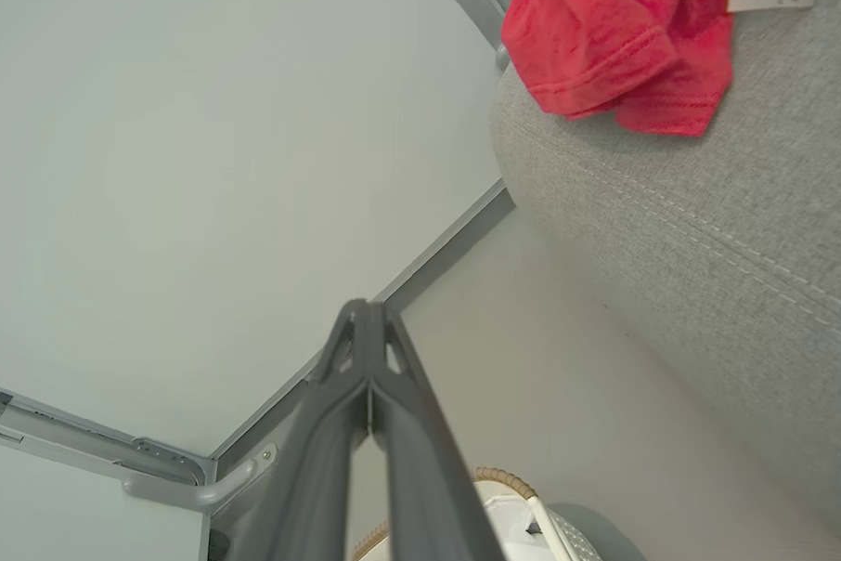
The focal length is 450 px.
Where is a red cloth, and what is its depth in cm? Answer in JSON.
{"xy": [618, 20], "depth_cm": 18.1}
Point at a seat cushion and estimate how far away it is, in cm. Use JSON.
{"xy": [755, 234], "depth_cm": 18.0}
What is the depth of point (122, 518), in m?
0.794
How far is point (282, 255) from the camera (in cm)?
73.9
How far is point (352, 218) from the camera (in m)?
0.718
